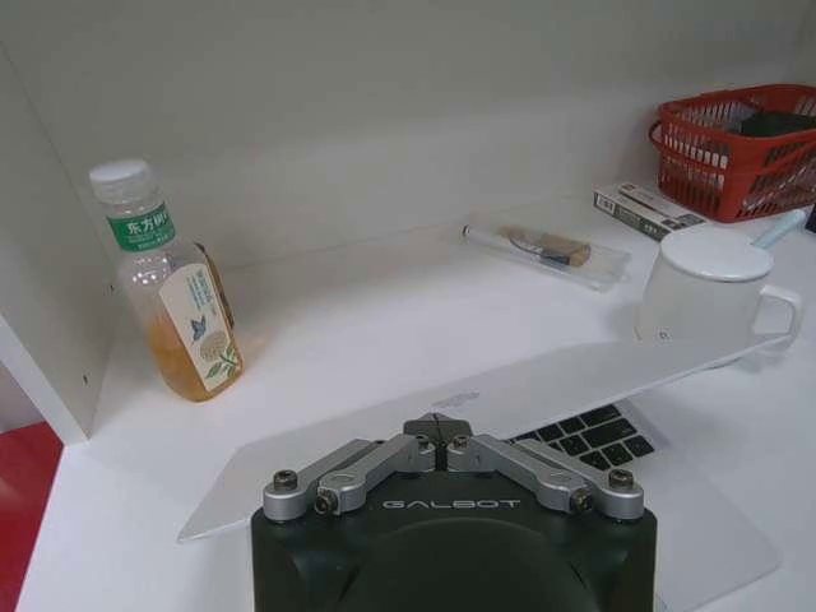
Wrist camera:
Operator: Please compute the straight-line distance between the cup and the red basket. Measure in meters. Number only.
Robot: 0.285
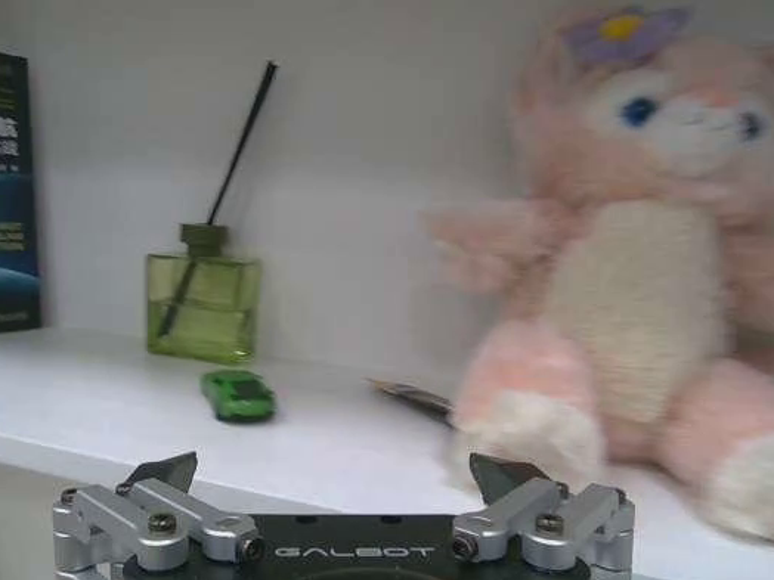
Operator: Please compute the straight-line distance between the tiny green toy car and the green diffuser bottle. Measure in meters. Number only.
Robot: 0.151
